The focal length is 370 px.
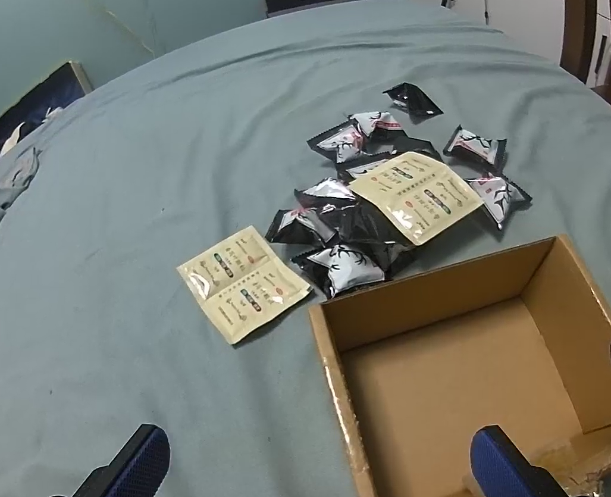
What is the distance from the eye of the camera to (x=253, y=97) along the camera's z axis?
524mm

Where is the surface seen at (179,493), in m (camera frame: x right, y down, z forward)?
(-0.092, 0.165, 0.203)

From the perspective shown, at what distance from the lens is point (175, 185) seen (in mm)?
417

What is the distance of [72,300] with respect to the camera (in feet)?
1.11

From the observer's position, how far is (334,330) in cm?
22.3

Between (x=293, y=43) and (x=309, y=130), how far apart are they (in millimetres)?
348

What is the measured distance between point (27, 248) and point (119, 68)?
147.1cm

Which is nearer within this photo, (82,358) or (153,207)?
(82,358)

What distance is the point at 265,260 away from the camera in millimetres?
310

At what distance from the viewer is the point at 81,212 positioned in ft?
1.45

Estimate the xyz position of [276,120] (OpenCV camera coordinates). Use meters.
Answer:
(-0.039, -0.170, 0.464)

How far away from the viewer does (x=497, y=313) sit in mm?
249

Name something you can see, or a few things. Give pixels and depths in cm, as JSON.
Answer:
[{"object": "empty brown cardboard box", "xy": [469, 391], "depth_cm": 21.9}, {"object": "beige sachet", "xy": [415, 204], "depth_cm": 27.9}]

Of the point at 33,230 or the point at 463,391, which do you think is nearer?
the point at 463,391

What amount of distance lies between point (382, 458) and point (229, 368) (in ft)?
0.42

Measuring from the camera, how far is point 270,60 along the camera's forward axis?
24.14 inches

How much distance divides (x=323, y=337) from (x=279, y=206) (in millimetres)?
194

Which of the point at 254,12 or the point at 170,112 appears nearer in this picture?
the point at 170,112
